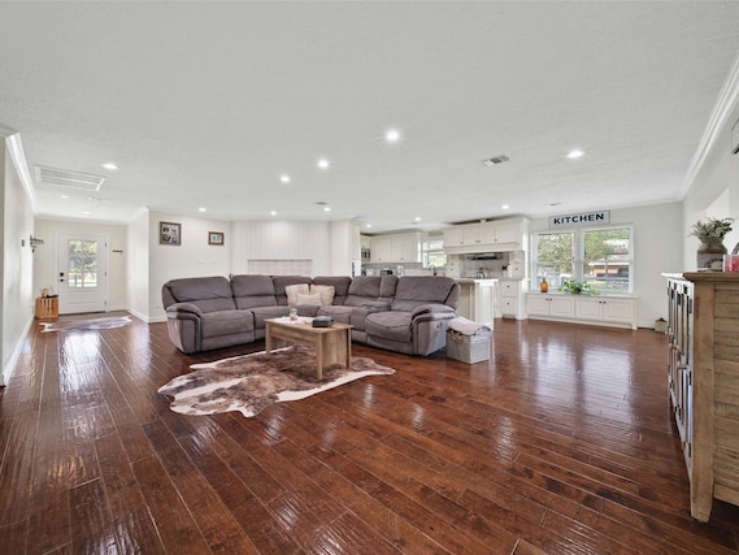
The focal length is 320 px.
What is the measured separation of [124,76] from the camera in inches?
80.3

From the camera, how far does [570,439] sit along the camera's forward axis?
6.86 feet

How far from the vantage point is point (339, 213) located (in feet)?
23.1

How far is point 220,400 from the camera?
2.53m

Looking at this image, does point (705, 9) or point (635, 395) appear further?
point (635, 395)

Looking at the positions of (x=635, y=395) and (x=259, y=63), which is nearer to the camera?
(x=259, y=63)

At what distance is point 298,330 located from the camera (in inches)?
136

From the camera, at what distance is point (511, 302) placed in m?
7.39

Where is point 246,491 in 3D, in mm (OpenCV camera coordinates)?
(-603, 1039, 1513)

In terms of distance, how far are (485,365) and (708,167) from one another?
10.4ft

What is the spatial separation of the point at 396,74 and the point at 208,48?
115cm

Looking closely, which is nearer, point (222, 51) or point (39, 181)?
point (222, 51)

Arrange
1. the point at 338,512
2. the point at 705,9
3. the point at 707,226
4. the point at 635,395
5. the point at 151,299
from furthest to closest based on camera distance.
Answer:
the point at 151,299 > the point at 635,395 > the point at 707,226 > the point at 705,9 > the point at 338,512

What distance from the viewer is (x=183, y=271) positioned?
272 inches

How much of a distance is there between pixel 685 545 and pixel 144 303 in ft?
26.2

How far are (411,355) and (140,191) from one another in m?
4.94

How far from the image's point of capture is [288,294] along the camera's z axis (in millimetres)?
5590

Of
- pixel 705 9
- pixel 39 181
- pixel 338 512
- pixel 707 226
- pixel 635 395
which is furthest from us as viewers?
pixel 39 181

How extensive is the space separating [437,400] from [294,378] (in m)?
1.36

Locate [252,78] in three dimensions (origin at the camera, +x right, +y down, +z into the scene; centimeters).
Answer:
(-80, -134, 211)

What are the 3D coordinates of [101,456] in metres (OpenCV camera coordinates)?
(-1.55, 1.04, 1.76)

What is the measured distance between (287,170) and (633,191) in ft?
17.6

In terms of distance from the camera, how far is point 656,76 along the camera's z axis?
219cm
